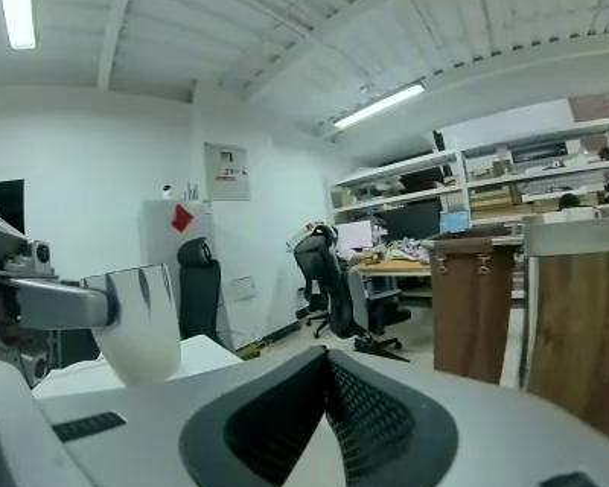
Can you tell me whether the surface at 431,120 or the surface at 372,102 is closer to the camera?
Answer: The surface at 372,102.
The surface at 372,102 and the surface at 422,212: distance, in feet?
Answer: 4.4 feet.
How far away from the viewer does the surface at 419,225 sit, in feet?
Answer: 7.5 feet.
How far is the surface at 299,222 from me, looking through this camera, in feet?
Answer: 10.3 feet.
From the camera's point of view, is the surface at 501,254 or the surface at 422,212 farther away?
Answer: The surface at 422,212.
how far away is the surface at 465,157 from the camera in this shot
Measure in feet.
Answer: 7.8 feet.
